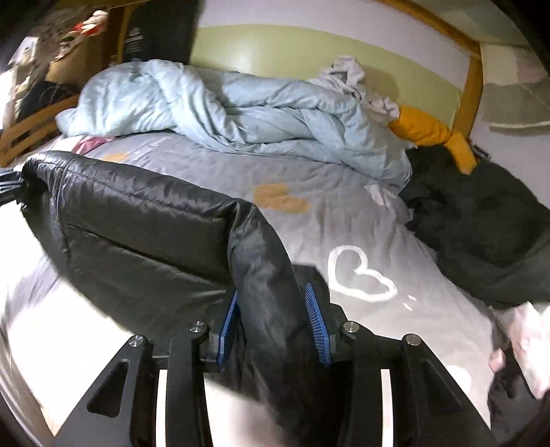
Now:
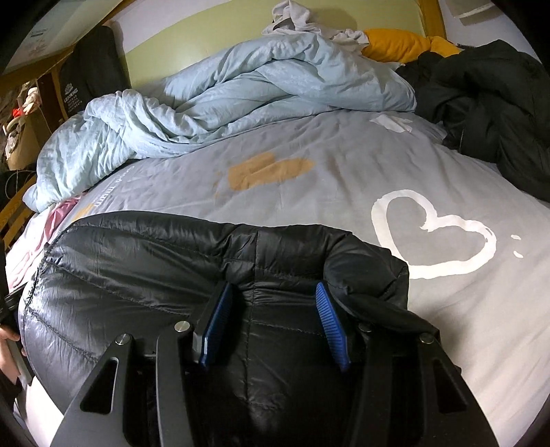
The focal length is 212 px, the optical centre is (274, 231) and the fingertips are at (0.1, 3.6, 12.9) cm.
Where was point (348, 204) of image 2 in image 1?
[320, 243]
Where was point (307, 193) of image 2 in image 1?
[300, 227]
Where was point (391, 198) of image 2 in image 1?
[345, 249]
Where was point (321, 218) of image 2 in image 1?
[303, 245]
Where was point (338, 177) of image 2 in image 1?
[321, 224]
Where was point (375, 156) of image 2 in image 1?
[351, 218]
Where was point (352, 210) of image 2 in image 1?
[320, 247]
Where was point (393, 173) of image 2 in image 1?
[355, 235]
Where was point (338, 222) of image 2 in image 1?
[311, 251]
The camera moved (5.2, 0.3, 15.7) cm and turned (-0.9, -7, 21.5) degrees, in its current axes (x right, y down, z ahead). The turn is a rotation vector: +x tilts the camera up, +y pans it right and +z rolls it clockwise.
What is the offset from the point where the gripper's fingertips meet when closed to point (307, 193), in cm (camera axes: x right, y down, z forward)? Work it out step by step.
Match in image 1: (300, 227)
Lens distortion: too large to triangulate
Depth by eye ≈ 23.4 cm
Right of the camera = (x - centre x) * depth / focal length = (307 - 274) * 23.4 / 212 = 3.6 cm
Down from the camera = (y - centre y) * depth / focal length = (193 - 231) * 23.4 / 212 = -4.2 cm
From the fingertips = (right, down, depth) - fingertips = (3.6, -4.2, 23.4) - (0.1, 3.6, 12.9) = (3.5, -7.8, 10.5) cm
Between the fingers? no
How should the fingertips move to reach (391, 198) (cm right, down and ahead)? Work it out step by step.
Match in image 1: (345, 249)
Lens distortion: too large to triangulate
Depth by eye ≈ 19.5 cm
Right of the camera ≈ 12.3 cm
Down from the camera ≈ -3.4 cm
From the fingertips = (right, down, depth) - fingertips = (12.3, -3.4, 19.5) - (0.1, 3.6, 12.9) = (12.2, -7.0, 6.6) cm
Between the fingers? no
